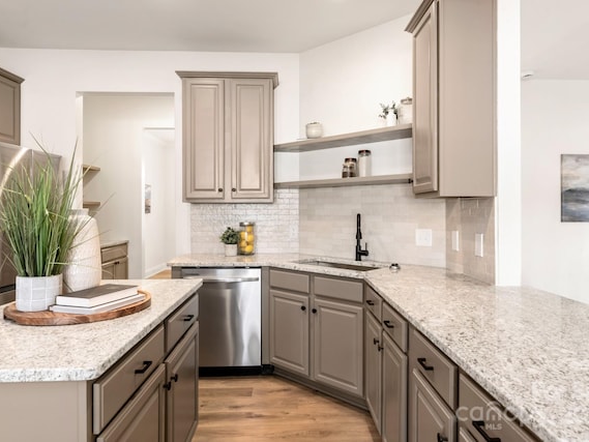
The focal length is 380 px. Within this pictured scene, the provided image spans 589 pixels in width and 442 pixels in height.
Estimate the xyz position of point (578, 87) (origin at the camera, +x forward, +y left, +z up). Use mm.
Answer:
(4338, -3362, 1582)

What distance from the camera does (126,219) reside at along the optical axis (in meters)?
5.57

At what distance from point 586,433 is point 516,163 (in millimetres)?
1604

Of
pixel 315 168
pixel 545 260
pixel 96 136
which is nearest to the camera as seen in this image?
pixel 315 168

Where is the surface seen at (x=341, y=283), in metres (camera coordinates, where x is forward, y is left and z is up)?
(2.52, -0.32, -0.42)

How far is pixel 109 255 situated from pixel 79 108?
1.68 metres

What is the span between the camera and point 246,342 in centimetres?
305

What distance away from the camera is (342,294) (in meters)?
2.52

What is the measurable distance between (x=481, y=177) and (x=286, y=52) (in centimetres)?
243

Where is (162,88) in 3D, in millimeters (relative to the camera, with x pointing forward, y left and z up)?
(3660, 1271, 1273)

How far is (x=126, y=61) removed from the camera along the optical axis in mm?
3652

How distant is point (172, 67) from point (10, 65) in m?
1.48

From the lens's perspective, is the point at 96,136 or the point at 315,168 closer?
the point at 315,168

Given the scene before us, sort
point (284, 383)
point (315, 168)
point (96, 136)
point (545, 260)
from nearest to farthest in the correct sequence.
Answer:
point (284, 383) < point (315, 168) < point (545, 260) < point (96, 136)

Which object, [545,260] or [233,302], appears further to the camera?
[545,260]

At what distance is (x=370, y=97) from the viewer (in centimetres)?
317

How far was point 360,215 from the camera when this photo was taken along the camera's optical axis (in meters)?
3.18

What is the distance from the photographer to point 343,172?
10.3 feet

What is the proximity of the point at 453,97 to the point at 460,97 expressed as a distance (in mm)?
32

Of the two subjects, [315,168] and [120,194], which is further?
[120,194]

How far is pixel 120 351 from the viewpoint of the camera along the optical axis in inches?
42.7

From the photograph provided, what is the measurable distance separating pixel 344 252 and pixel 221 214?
126 centimetres

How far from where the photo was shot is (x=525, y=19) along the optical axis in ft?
9.70
